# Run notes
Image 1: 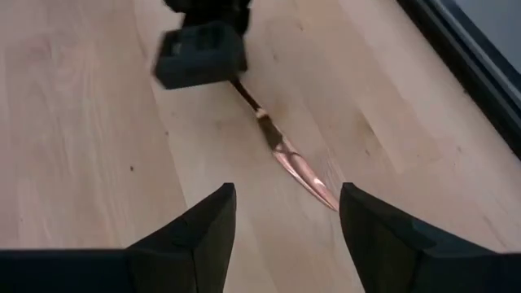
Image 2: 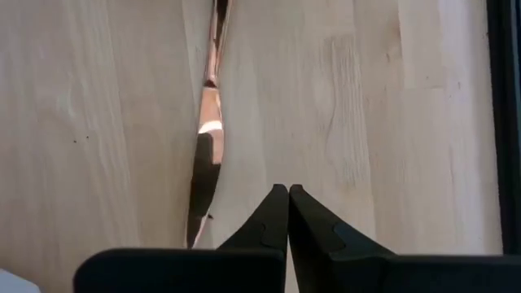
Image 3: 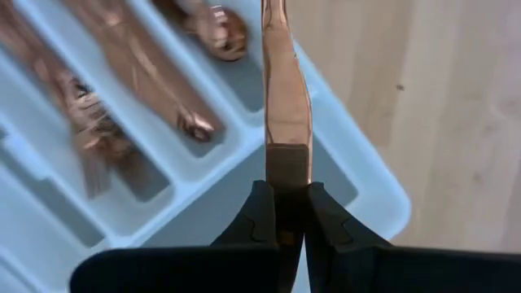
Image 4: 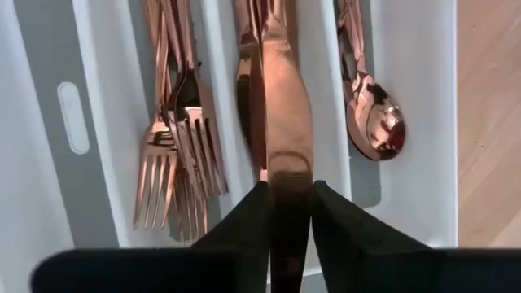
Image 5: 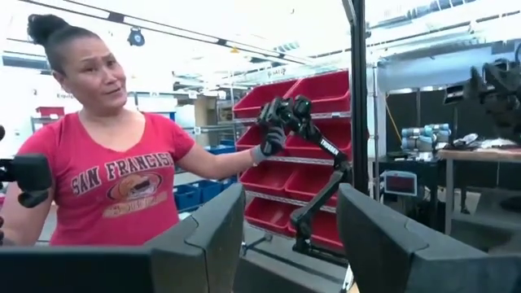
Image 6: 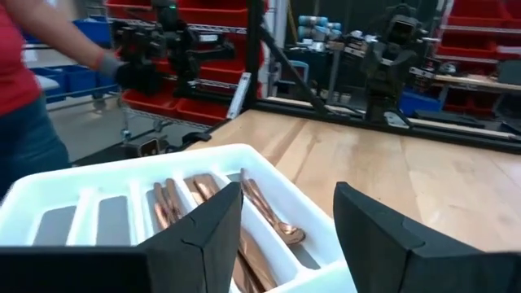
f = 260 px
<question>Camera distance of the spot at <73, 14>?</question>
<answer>~262.7cm</answer>
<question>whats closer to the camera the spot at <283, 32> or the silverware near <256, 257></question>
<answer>the silverware near <256, 257></answer>
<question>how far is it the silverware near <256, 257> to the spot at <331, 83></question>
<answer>~273.8cm</answer>
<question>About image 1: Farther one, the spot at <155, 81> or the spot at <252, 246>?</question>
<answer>the spot at <155, 81></answer>
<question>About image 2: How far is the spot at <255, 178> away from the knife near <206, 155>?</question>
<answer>~4.1cm</answer>
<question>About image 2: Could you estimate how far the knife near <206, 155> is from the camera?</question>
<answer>~18.9cm</answer>
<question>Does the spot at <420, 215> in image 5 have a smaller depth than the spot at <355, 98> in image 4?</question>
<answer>no</answer>
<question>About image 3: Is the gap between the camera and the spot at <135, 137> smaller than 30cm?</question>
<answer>yes</answer>
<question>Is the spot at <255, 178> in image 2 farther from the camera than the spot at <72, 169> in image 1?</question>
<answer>no</answer>
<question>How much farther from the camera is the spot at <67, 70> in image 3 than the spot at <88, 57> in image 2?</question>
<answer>3.1cm</answer>
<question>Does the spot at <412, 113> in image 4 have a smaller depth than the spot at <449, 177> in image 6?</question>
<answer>yes</answer>
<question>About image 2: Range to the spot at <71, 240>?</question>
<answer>~16.5cm</answer>
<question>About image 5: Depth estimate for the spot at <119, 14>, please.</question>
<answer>~243.7cm</answer>
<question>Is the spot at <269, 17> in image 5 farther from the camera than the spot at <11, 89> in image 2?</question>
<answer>yes</answer>
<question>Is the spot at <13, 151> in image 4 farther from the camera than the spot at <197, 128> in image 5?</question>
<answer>no</answer>
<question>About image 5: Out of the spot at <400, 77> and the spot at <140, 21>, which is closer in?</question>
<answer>the spot at <140, 21></answer>
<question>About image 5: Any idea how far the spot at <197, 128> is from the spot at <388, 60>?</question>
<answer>~330.6cm</answer>
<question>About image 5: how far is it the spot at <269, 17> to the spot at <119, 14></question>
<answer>~166.7cm</answer>
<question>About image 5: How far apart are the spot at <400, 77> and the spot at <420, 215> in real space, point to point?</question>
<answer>~238.9cm</answer>
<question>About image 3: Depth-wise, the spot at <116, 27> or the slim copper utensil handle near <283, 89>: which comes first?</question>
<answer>the slim copper utensil handle near <283, 89></answer>
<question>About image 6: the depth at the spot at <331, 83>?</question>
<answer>~278.5cm</answer>
